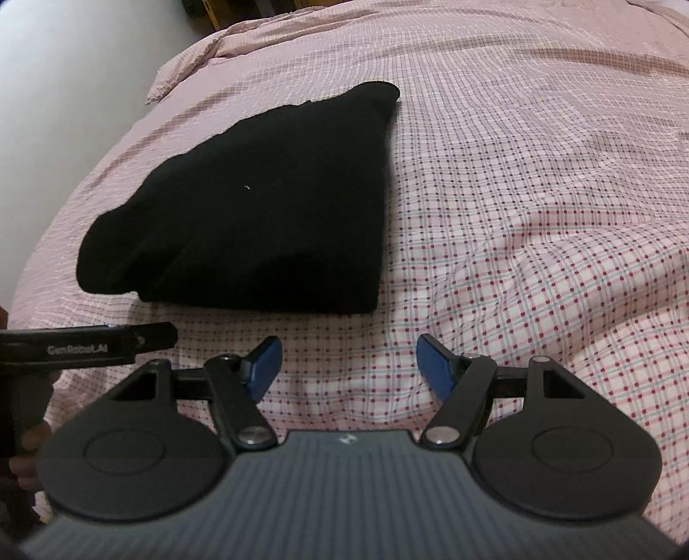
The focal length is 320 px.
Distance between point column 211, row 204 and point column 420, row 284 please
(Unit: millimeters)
I get 125 mm.
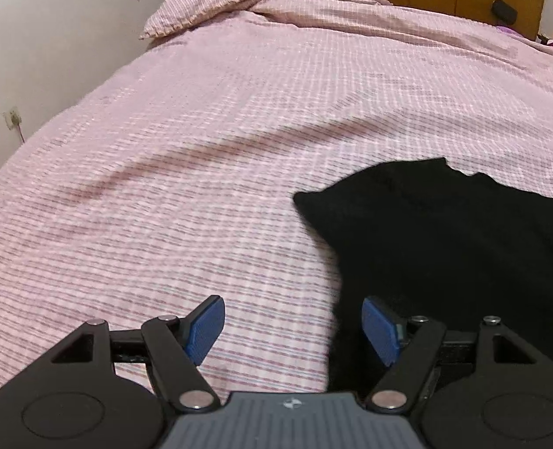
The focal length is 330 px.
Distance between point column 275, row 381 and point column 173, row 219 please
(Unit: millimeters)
I get 174 mm.
